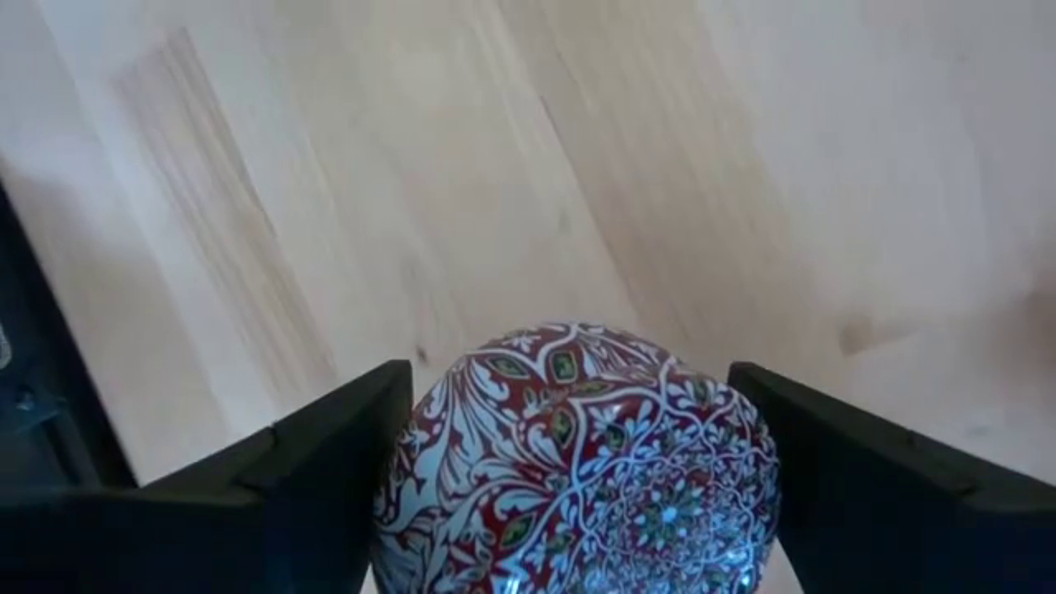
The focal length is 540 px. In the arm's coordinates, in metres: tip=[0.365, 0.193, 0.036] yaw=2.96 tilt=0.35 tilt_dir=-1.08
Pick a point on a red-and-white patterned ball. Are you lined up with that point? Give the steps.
Red-and-white patterned ball: at (576, 471)
Going straight down, the gripper lands at: (578, 386)
Offset right in the picture: about 0.005 m
Offset up in the picture: about -0.001 m
Picture right, in the arm's axes = (cos(yaw), sin(yaw)) = (cos(2.96), sin(2.96)) = (-0.984, 0.181)
Picture up, in the arm's axes = (-sin(yaw), cos(yaw)) = (-0.181, -0.984)
Move = offset right * picture right + offset up * picture up = 0.005 * (-0.984, 0.181) + (-0.001) * (-0.181, -0.984) = (-0.005, 0.002) m
New position = tip + move = (0.365, 0.193) + (-0.005, 0.002) = (0.360, 0.195) m
Length of the move = sqrt((-0.005)^2 + 0.002^2) = 0.005 m
Lined up (within 0.02 m)? 0.005 < 0.02, so yes
